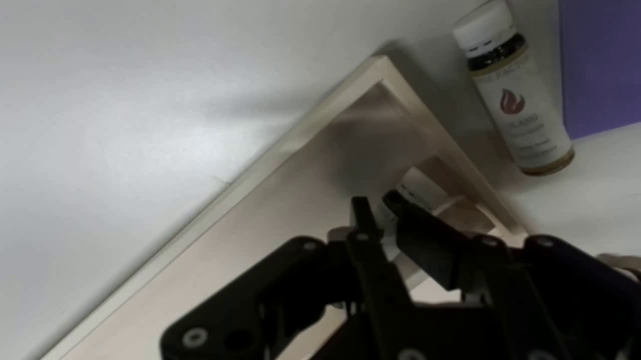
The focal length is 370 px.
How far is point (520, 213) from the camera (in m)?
0.199
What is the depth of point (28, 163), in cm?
17.5
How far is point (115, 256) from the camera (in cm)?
19.4
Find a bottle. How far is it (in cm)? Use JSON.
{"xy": [502, 65], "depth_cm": 15.0}
